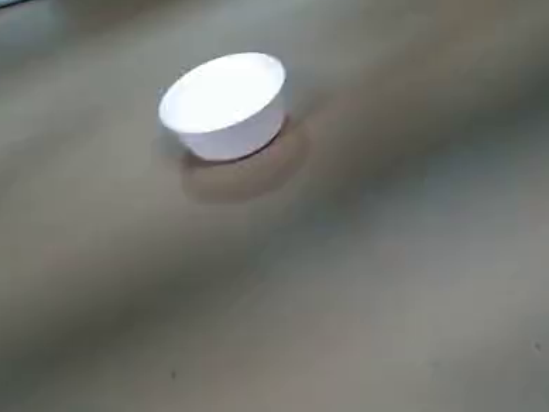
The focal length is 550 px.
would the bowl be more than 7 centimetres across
yes
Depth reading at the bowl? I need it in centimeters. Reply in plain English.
From the viewpoint of this photo, the bowl is 50.8 centimetres away.
